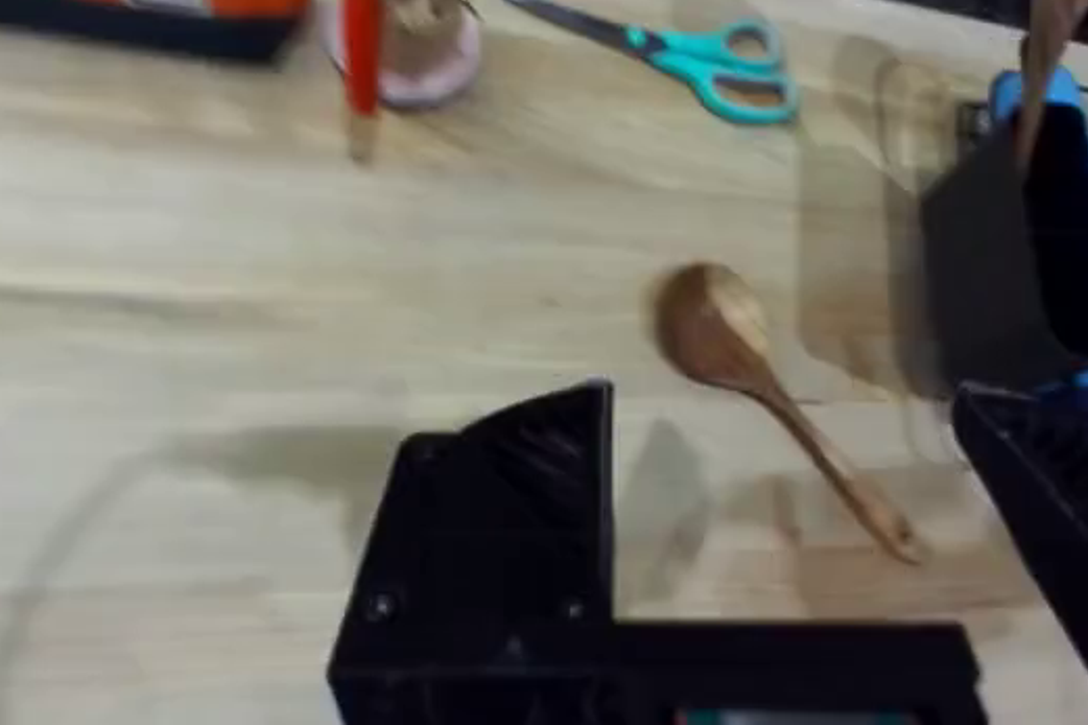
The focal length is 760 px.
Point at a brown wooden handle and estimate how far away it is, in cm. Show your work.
Position in the image: (859, 492)
Opposite edges: (769, 395), (921, 561)
Span in pixels = √((921 - 769)² + (561 - 395)²) = 225 px
Real span ≈ 14.8 cm
Depth = focal length · real span / span in pixels = 760 · 14.8 / 225 = 50.0 cm
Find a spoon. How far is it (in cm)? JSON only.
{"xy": [711, 316], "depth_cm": 46.8}
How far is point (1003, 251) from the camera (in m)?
0.42
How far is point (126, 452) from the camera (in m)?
0.36
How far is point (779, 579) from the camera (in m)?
0.46
